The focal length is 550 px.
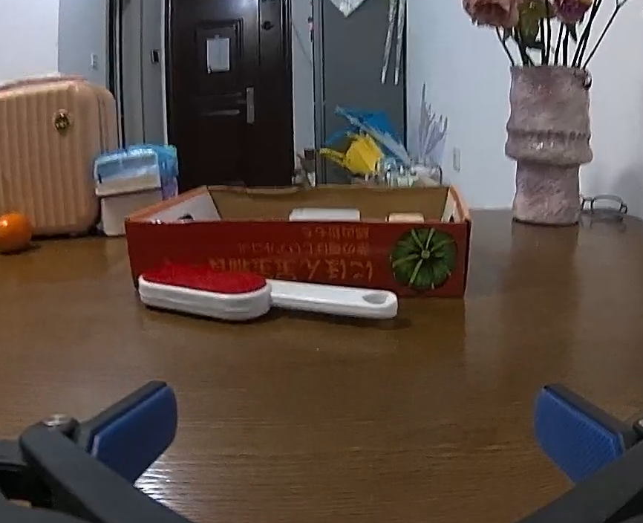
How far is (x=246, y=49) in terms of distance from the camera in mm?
4674

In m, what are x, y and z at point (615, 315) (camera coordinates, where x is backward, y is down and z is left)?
(-0.414, 0.046, -0.245)

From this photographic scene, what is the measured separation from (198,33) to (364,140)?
2.61 metres

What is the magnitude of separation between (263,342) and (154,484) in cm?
17.0

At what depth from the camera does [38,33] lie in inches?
101.34

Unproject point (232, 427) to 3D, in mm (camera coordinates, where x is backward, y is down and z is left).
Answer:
(-289, 90, 49)

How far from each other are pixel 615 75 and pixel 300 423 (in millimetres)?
894

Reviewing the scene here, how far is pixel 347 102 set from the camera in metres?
3.20

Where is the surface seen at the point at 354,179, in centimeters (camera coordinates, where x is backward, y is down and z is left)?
(-310.7, -46.4, -18.5)

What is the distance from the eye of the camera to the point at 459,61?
6.375 ft

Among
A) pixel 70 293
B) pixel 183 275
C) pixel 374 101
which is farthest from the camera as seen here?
pixel 374 101

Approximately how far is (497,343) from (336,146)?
2848 millimetres

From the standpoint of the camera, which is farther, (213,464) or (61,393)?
(61,393)

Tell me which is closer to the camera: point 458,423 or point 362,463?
point 362,463

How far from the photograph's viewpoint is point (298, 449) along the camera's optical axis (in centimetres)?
26.7

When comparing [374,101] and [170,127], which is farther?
[170,127]

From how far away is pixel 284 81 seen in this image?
4.75 metres

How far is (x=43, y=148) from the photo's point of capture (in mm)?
732

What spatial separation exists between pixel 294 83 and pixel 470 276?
14.896 ft

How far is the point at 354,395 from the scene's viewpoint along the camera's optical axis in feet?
1.05

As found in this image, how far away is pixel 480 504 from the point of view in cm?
21.7

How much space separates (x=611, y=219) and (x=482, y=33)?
109.4 cm

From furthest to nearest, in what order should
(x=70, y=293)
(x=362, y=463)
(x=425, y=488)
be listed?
(x=70, y=293) → (x=362, y=463) → (x=425, y=488)
